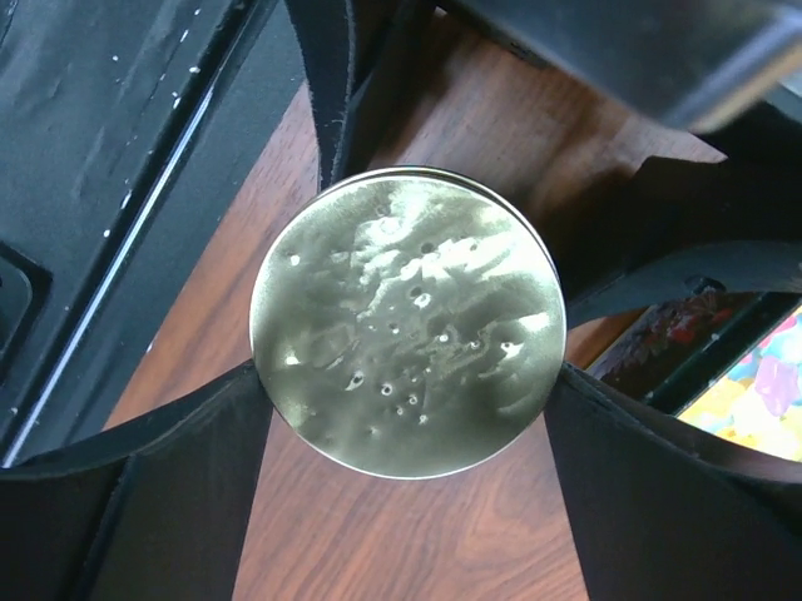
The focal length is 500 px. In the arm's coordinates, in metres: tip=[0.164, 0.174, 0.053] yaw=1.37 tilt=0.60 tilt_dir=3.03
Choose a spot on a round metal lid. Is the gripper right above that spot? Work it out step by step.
Round metal lid: at (407, 309)
Spot straight below the gripper: (406, 367)
Offset right in the image: about 0.001 m
Offset up in the image: about 0.024 m
Image right, in the arm's axes = (cos(yaw), sin(yaw)) = (cos(1.37), sin(1.37)) = (0.199, 0.980)
Image up, in the arm's axes = (-sin(yaw), cos(yaw)) = (-0.980, 0.199)
Move = offset right * image right + offset up * image up = 0.001 * (0.199, 0.980) + 0.024 * (-0.980, 0.199) = (-0.023, 0.006) m
Target = tip + move = (0.164, 0.174) + (-0.023, 0.006) = (0.141, 0.180) m
Distance to move = sqrt((-0.023)^2 + 0.006^2) = 0.024 m
Lined up (within 0.02 m)? 0.024 >= 0.02, so no
